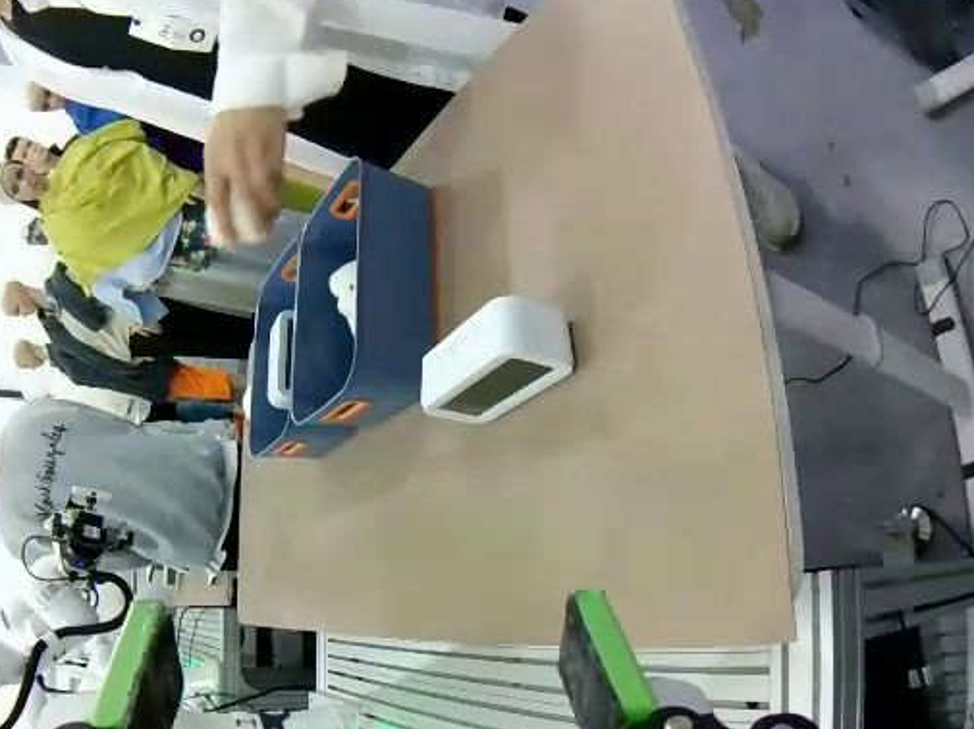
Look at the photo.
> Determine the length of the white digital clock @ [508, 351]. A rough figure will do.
14 centimetres
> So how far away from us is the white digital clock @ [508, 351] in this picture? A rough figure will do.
49 centimetres
